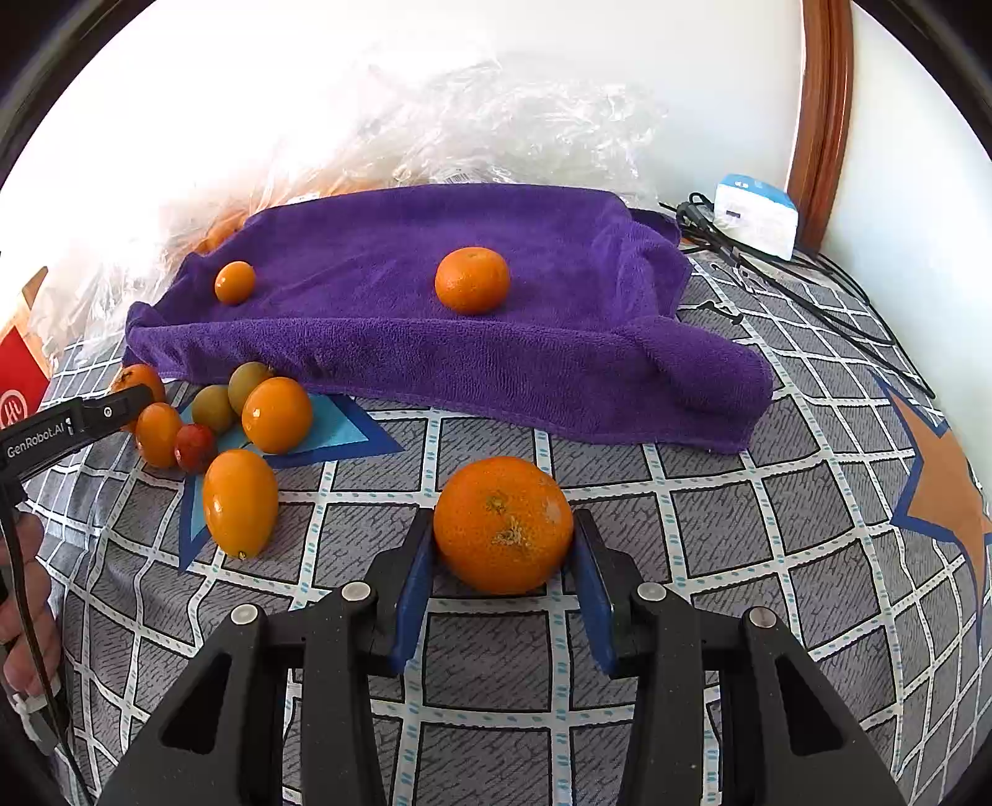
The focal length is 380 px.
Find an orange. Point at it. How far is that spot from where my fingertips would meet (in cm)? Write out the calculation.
Where the fingertips would meet: at (506, 527), depth ≈ 12.9 cm
Orange: at (501, 513), depth ≈ 9.8 cm
Ahead = object depth - fingertip depth = 9.8 - 12.9 = -3.1 cm
Right of the fingertips ≈ -0.2 cm
Down from the fingertips ≈ -1.3 cm
Straight-line distance = √(ahead² + right² + down²) = √((-3.1)² + (-0.2)² + (-1.3)²) = 3.4 cm
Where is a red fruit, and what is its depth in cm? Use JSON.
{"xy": [194, 440], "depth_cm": 13.2}
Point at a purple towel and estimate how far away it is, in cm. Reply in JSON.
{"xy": [587, 354], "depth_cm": 13.1}
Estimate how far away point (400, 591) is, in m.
0.078
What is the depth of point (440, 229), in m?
0.279
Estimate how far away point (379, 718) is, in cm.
8.3
